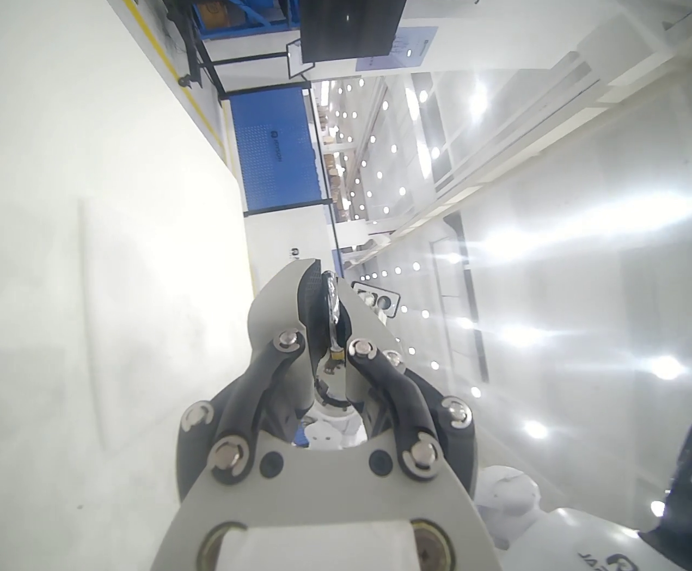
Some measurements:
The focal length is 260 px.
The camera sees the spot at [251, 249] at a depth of 313.5 cm.
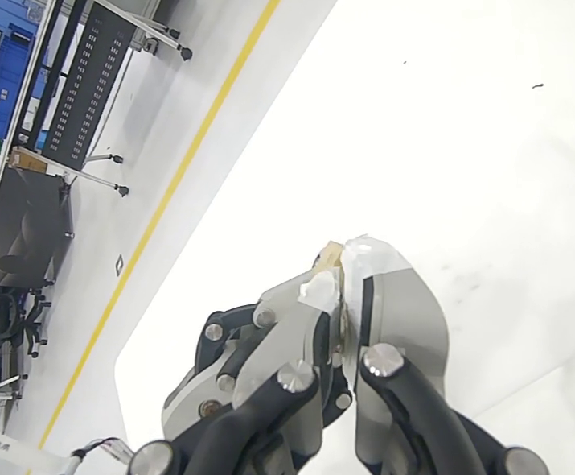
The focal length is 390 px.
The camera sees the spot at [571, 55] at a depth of 26.8 cm.
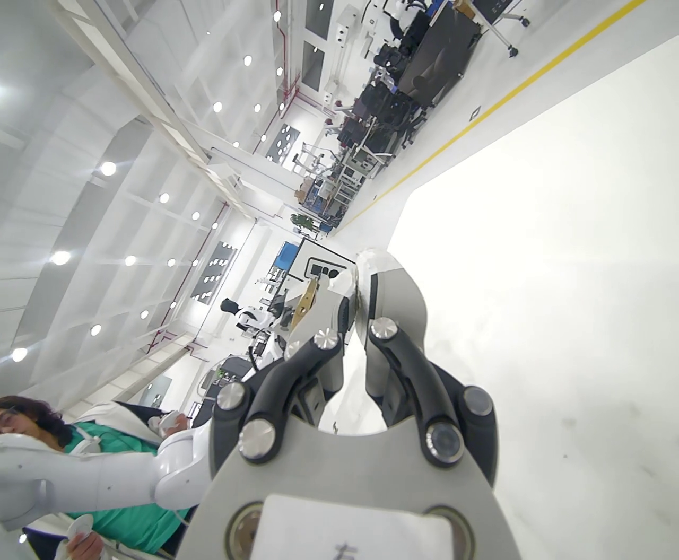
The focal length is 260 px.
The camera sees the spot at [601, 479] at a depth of 14.2 cm.
